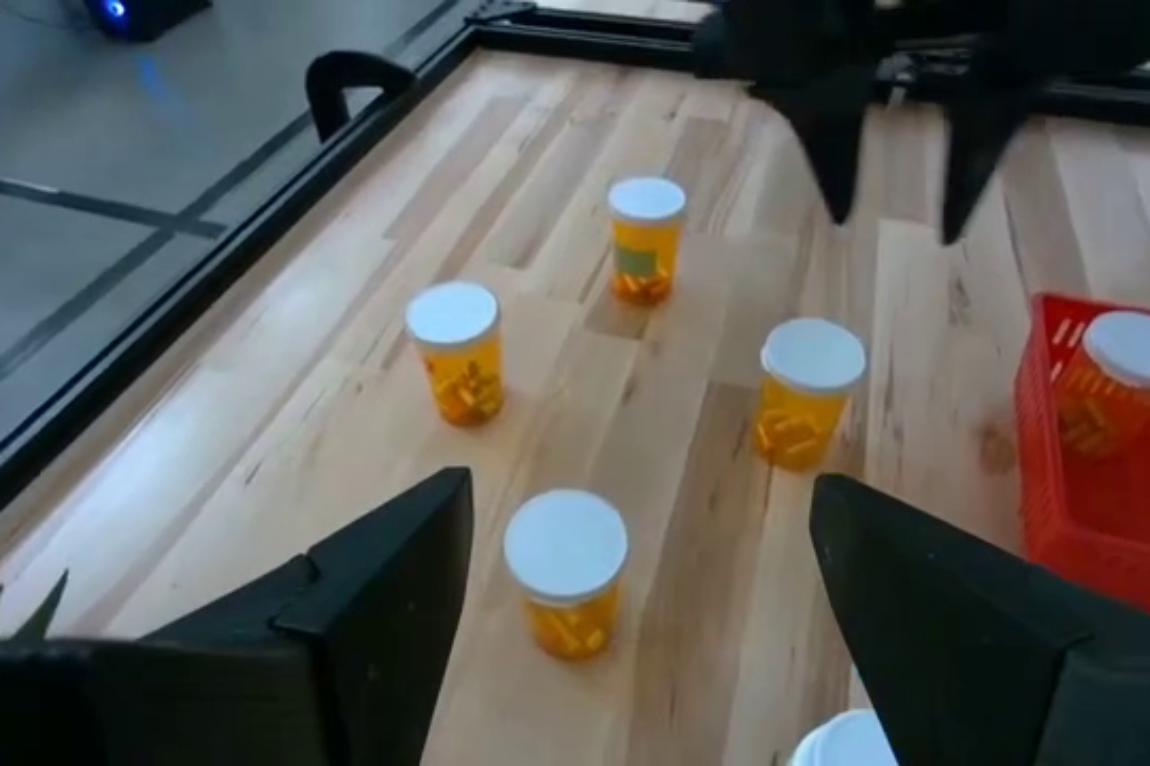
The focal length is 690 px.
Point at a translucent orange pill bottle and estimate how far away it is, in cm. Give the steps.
Pixel: (565, 533)
Endpoints: (514, 574), (618, 574)
Size in pixels = 618 - 514 = 104 px
Real size: about 3.6 cm
Depth = focal length * real size / size in pixels = 690 * 3.6 / 104 = 23.9 cm
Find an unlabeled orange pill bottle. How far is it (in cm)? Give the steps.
Pixel: (814, 352)
Endpoints: (767, 458), (830, 321)
Size in pixels = sqrt((830 - 767)^2 + (458 - 321)^2) = 151 px
Real size: about 7.5 cm
Depth = focal length * real size / size in pixels = 690 * 7.5 / 151 = 34.3 cm
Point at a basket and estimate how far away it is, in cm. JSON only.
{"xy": [1142, 518], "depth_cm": 32.4}
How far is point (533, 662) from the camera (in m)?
0.28
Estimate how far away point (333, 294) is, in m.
0.45
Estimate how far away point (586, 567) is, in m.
0.24
